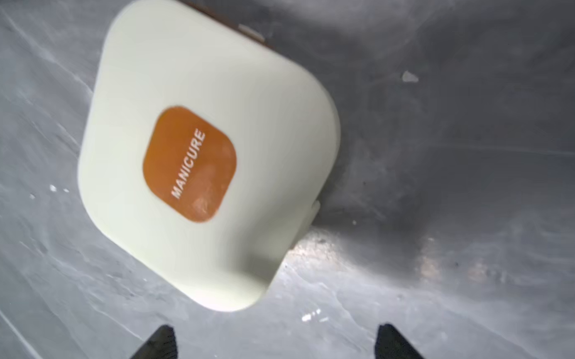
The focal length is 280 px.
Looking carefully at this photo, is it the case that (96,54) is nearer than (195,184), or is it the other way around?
(195,184)

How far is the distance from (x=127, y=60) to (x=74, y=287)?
162 mm

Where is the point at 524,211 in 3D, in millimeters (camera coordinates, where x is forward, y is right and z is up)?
(115, 89, -12)

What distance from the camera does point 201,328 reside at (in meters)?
0.160

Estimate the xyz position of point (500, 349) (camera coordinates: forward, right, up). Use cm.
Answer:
(12.7, 8.9, -6.8)

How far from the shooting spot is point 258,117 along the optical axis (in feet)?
0.309

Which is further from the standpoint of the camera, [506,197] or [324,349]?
[324,349]

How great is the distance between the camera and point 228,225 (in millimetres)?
101

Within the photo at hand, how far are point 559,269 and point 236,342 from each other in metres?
0.148

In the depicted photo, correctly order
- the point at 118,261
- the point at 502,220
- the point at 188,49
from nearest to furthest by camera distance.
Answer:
the point at 188,49 < the point at 502,220 < the point at 118,261

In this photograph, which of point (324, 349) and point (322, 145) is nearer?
point (322, 145)

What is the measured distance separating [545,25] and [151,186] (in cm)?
14.9

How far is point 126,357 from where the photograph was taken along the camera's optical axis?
179mm

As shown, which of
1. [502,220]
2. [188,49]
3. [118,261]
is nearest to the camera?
[188,49]

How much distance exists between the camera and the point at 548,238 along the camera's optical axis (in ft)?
0.379

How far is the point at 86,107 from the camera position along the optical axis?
0.489 ft

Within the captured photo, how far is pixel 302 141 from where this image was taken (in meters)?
0.095

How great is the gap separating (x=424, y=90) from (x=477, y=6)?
1.17 inches

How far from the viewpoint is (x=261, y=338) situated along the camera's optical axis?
0.151 metres

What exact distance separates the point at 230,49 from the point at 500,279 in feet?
0.441

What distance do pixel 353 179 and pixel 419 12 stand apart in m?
0.063

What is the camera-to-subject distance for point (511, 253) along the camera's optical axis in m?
0.119

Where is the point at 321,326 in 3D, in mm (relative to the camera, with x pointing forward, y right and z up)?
(142, 17, -69)
